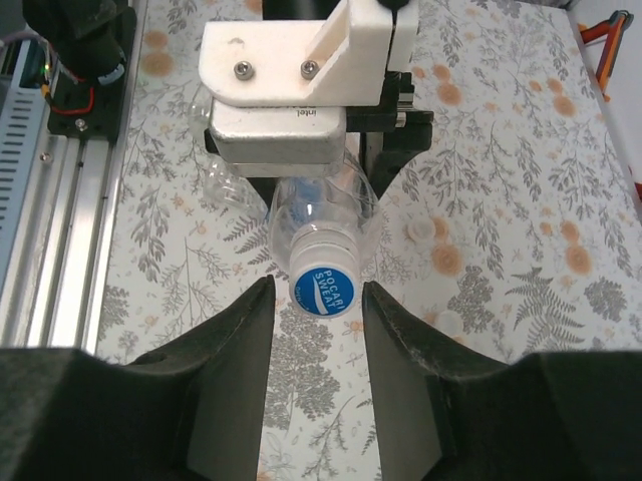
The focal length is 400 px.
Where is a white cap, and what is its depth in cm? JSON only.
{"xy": [324, 258], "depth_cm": 15.9}
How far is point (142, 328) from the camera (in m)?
0.38
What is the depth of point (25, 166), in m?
0.42
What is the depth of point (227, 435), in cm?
7.5
